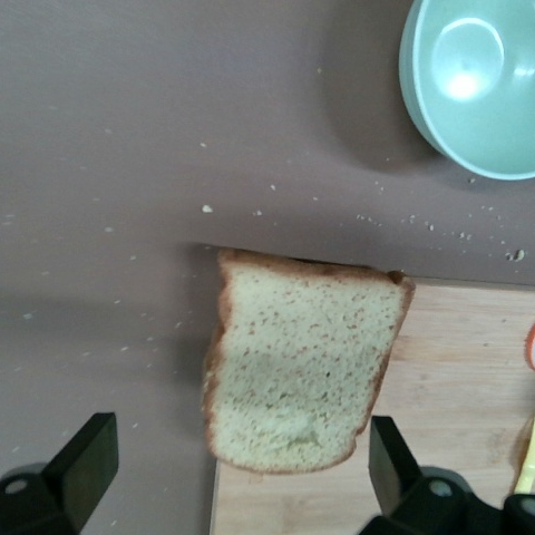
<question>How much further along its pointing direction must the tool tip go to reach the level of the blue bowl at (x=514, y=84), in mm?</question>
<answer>93 mm</answer>
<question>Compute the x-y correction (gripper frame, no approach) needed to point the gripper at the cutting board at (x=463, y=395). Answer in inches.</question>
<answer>Right: 5.8 in; down: 1.8 in</answer>
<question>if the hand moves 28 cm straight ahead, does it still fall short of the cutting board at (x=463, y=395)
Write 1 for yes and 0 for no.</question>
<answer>0</answer>
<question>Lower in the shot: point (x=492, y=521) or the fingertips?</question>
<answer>Point (x=492, y=521)</answer>
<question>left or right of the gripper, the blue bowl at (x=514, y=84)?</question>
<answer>Right</answer>
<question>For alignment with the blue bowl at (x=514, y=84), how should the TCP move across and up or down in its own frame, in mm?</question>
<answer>Right: 146 mm; up: 154 mm</answer>
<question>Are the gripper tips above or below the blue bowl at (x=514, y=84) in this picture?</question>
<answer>Below</answer>
